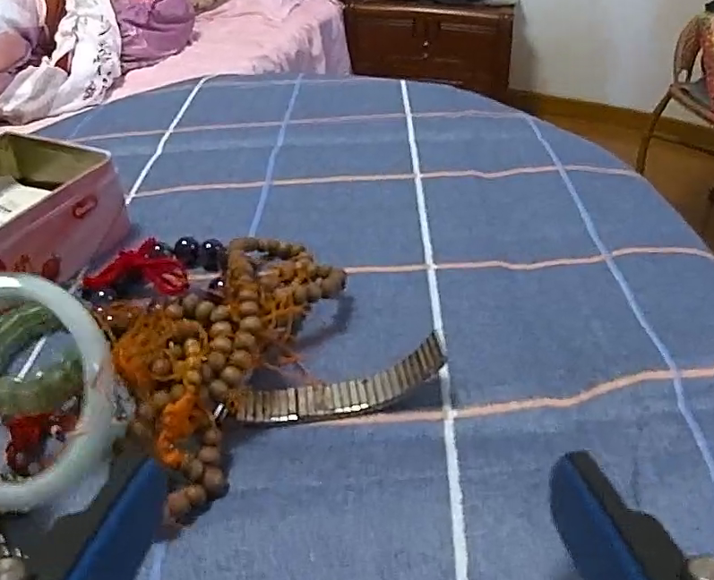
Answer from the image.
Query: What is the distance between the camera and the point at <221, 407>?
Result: Around 18.3cm.
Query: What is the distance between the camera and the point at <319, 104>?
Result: Around 41.7cm.
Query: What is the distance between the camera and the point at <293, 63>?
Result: Around 126.3cm.
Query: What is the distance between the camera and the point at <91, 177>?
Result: Around 25.7cm.
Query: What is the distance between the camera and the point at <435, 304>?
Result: Around 23.7cm.
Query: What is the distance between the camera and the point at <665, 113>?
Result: Around 183.1cm.
